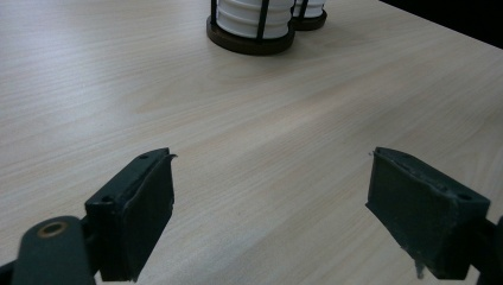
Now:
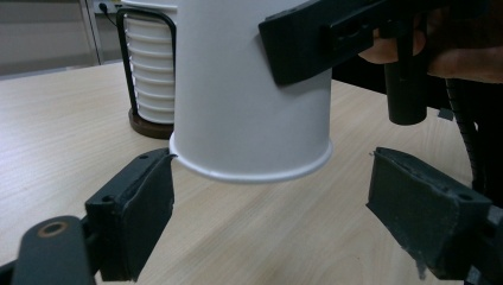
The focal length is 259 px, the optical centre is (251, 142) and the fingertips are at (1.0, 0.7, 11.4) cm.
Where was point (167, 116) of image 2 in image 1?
[251, 29]
